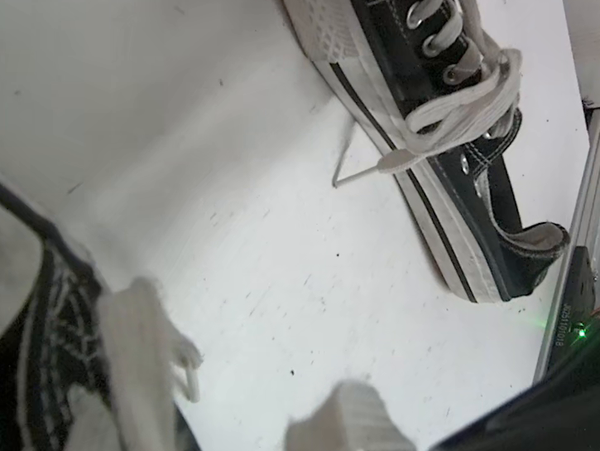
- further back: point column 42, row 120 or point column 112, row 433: point column 42, row 120
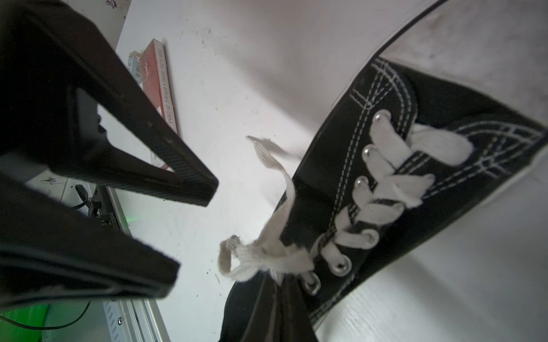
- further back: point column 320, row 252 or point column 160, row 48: point column 160, row 48
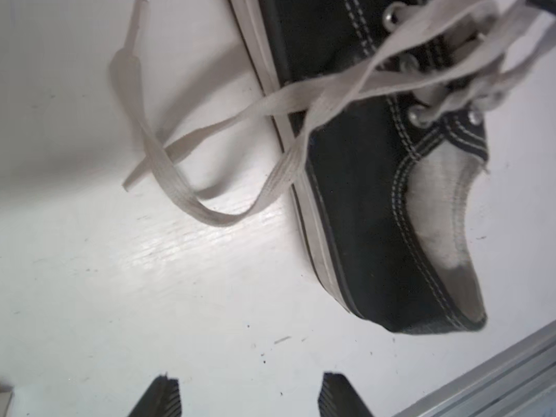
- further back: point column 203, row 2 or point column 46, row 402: point column 46, row 402
